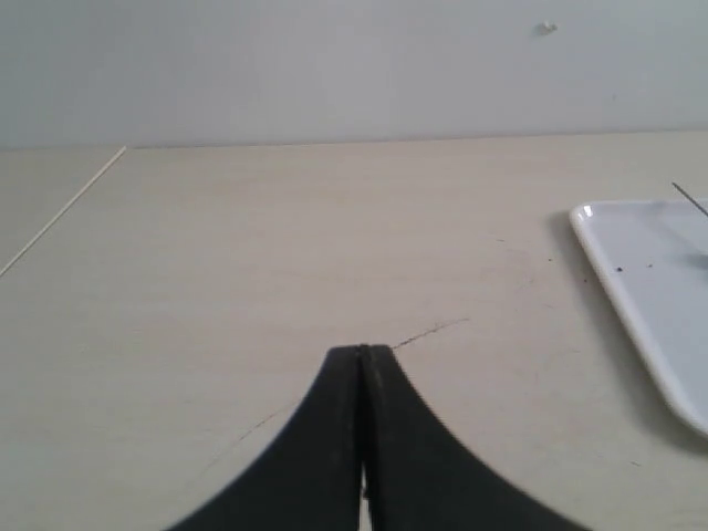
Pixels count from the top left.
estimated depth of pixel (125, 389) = 0.356 meters
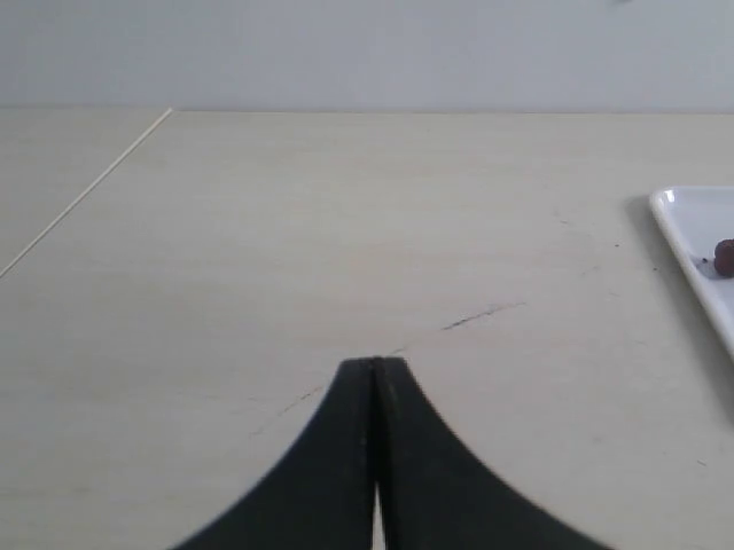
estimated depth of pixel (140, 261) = 0.446 meters
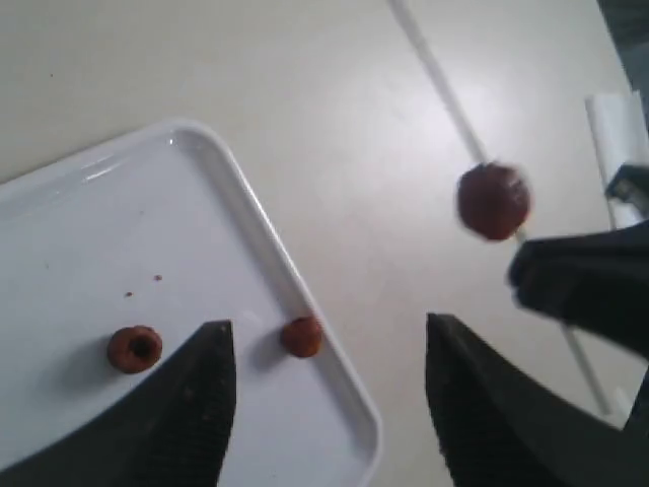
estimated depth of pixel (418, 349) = 0.391 meters
